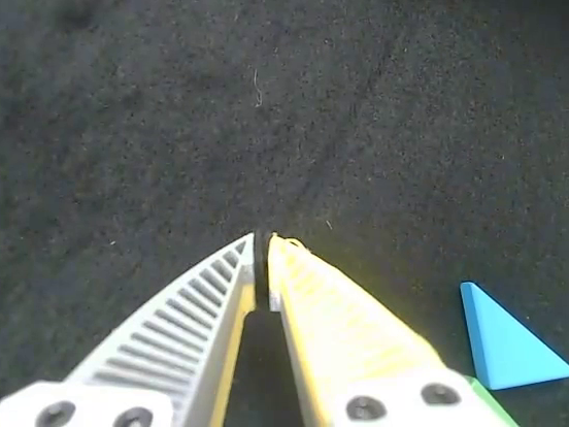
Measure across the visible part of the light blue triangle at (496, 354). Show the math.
True span ~ 2.3 cm
Edges: (477, 377), (523, 324)
Span in the image = sqrt((523 - 477)**2 + (377 - 324)**2) = 70 px
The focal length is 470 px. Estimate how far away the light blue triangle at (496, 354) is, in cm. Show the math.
Depth = focal length * true span / span in the image = 470 * 2.3 / 70 = 15.4 cm
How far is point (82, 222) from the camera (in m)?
0.144
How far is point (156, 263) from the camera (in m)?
0.145
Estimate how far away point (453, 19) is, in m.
0.192
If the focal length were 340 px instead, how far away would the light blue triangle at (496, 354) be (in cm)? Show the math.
Depth = focal length * true span / span in the image = 340 * 2.3 / 70 = 11.2 cm
